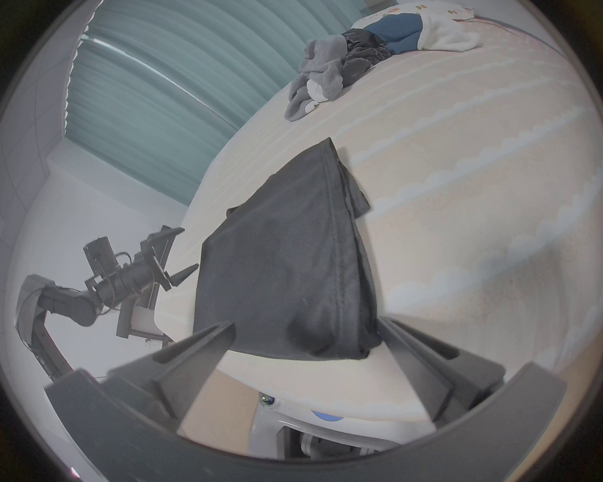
nearer of the point at [388, 122] and the point at [378, 323]: The point at [378, 323].
the point at [308, 299] distance from the point at [172, 154]: 233 centimetres.
the point at [291, 195]-the point at [298, 277] closer to camera: The point at [298, 277].
the point at [375, 157]-the point at [308, 299] closer to camera: The point at [308, 299].
direct distance the point at [388, 122]–the point at [375, 157]: 6 centimetres.
the point at [172, 154] depth value: 149 centimetres.
the point at [291, 195] to the point at [298, 277] straight line: 10 centimetres.
